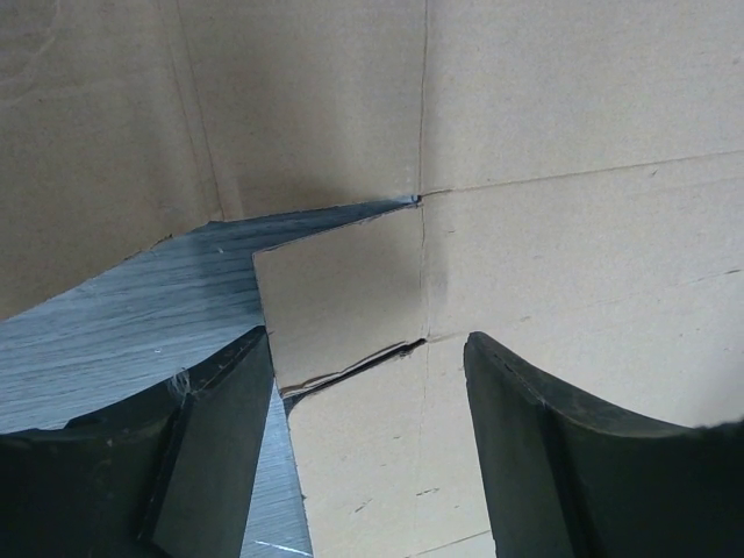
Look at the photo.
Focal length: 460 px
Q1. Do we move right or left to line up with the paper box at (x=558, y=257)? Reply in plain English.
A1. Right.

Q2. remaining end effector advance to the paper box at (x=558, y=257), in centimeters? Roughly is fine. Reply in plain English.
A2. Something like 4 cm.

